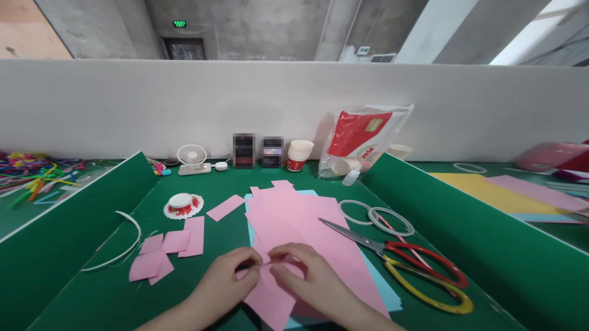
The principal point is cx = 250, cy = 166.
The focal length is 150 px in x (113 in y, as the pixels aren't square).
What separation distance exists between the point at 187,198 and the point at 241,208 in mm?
144

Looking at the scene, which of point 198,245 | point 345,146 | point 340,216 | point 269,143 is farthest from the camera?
point 269,143

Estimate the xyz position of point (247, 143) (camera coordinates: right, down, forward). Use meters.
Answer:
(-0.013, -0.119, 0.566)

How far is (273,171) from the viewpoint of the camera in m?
0.562

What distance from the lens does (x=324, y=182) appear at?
1.655 feet

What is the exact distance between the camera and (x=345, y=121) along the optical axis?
384mm

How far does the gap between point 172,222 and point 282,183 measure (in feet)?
1.107

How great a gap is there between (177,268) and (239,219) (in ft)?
0.520

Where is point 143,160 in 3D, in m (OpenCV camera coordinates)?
(-0.308, -0.025, 0.424)

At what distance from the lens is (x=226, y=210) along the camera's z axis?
0.385m

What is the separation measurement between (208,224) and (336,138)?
45.2 centimetres

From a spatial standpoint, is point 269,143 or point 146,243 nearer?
point 146,243

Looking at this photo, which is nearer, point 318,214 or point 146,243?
point 146,243

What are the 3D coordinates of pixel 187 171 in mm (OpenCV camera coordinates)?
(-228, 21, 531)

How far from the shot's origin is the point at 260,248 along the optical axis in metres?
0.295

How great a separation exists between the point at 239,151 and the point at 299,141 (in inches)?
9.01

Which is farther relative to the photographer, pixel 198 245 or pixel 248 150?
pixel 248 150

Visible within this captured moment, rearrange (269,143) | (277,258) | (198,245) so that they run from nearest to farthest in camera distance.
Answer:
(277,258), (198,245), (269,143)

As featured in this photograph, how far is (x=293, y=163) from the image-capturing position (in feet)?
1.749

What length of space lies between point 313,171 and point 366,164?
0.179 meters

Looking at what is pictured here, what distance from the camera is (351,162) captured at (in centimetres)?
49.5

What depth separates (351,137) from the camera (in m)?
0.403

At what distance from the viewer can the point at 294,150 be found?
492 mm
